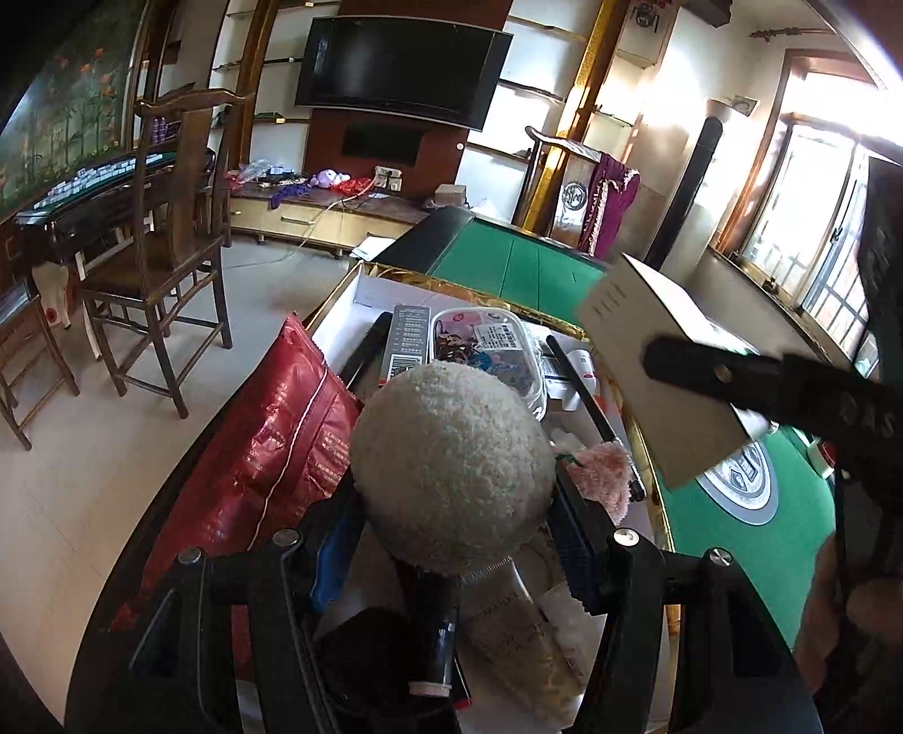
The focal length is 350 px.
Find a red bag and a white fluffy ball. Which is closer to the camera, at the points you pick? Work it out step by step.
Red bag: pixel (277, 454), depth ≈ 11.2 cm
White fluffy ball: pixel (452, 464), depth ≈ 8.5 cm
Comparison: 8.5 < 11.2
Closer to the camera: white fluffy ball
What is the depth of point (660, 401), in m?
0.120
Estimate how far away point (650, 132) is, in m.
1.407
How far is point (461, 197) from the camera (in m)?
1.817
